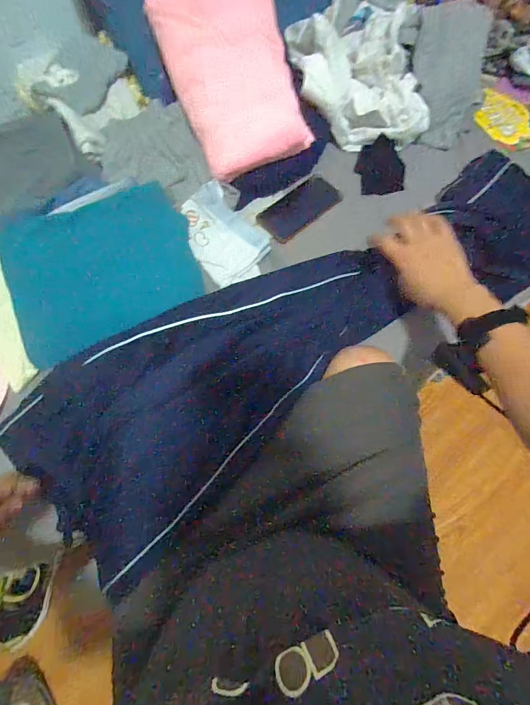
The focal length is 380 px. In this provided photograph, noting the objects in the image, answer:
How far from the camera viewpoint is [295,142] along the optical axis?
607 mm

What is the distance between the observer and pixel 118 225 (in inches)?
23.78

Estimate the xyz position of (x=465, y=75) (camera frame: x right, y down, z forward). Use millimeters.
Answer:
(375, -520, 691)

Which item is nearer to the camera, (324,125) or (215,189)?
(215,189)

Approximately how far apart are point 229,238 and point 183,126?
0.232 m

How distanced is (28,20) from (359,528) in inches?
38.05

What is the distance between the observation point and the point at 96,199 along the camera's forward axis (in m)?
0.602

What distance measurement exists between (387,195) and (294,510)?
0.565 meters

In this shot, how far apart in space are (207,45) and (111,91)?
0.228 meters

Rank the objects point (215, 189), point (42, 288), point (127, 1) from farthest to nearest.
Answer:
point (127, 1)
point (215, 189)
point (42, 288)

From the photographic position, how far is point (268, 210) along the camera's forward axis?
666 millimetres

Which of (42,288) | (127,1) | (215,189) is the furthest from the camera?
(127,1)

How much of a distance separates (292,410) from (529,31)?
3.136 feet

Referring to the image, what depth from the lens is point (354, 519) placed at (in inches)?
17.17

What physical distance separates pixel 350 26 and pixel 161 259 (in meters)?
0.626

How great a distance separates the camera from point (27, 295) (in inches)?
21.51

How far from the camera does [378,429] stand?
0.475 m

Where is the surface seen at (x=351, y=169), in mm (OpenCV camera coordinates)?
(164, -349, 707)

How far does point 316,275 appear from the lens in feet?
2.057

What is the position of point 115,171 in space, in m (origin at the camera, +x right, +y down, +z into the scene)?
(-0.259, -0.315, 0.643)

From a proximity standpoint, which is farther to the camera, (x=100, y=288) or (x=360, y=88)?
(x=360, y=88)

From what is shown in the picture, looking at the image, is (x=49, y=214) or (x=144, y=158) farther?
(x=144, y=158)

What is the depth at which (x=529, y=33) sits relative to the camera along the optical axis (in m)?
0.772
